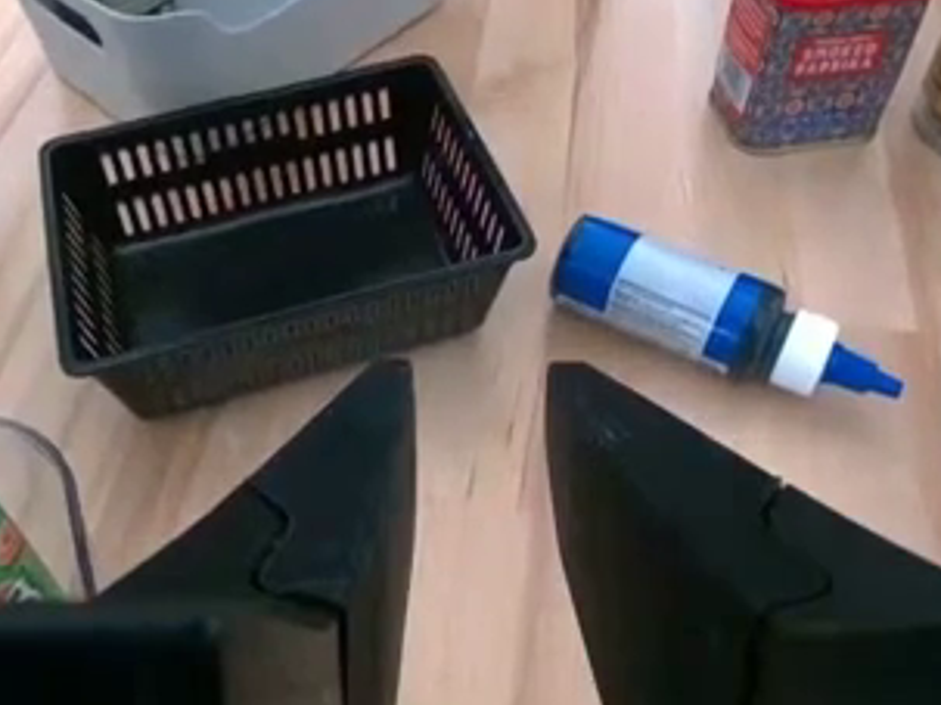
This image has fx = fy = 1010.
Prompt: Is the black basket at pixel (293, 234) narrow enough for the robot's fingers, which open to 4 inches? (Y/N)
Response: N

Prompt: Would the black basket at pixel (293, 234) need to be nudged right or left to be horizontally centred in the image?
Response: right

